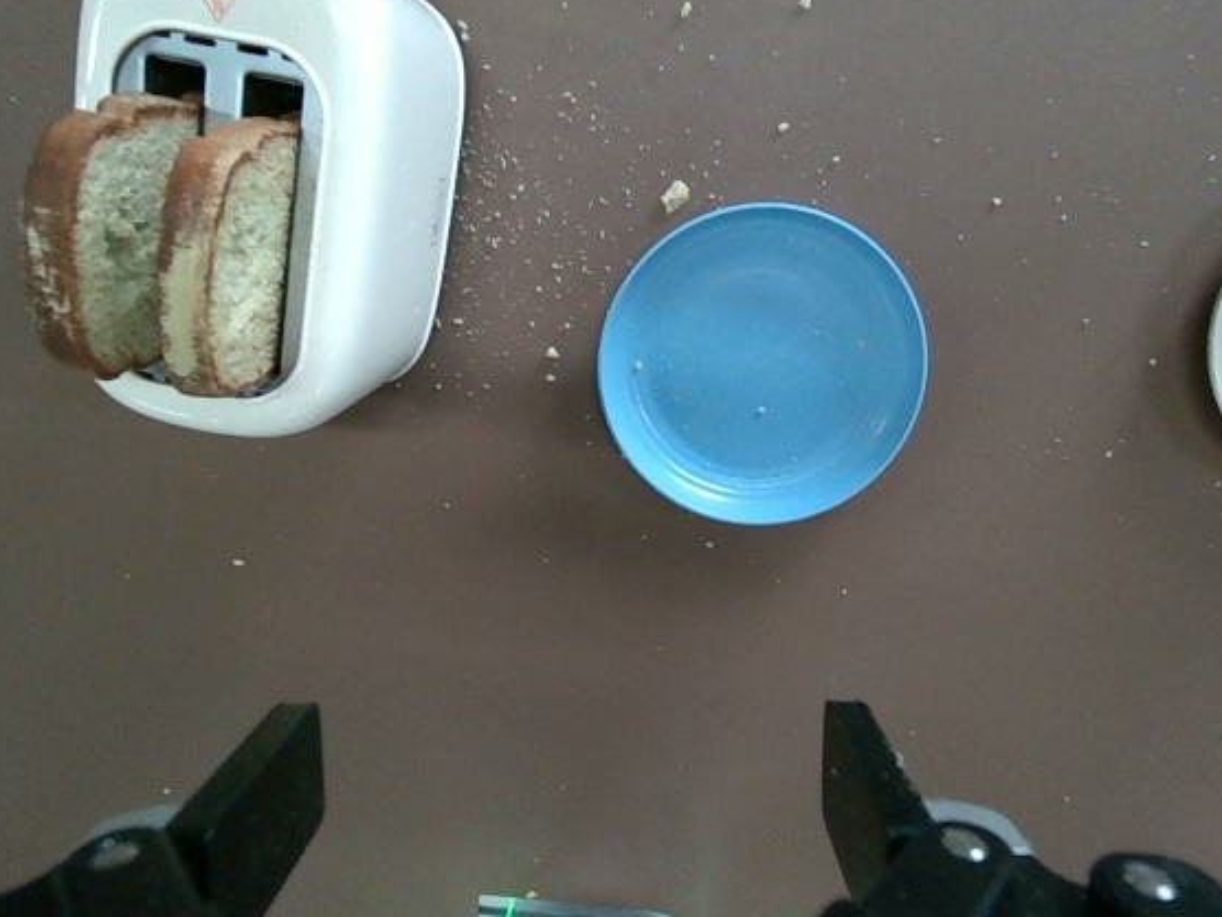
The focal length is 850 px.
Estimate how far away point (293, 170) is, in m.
0.354
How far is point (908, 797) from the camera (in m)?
0.116
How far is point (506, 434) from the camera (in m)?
0.549
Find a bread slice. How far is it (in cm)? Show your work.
Location: (91, 203)
Edge pixels: (75, 366), (122, 95)
Apparent size = √((122 − 75)² + (366 − 95)²) = 275 px
Actual size ≈ 10.3 cm
Depth = focal length × actual size / apparent size = 850 × 10.3 / 275 = 31.8 cm
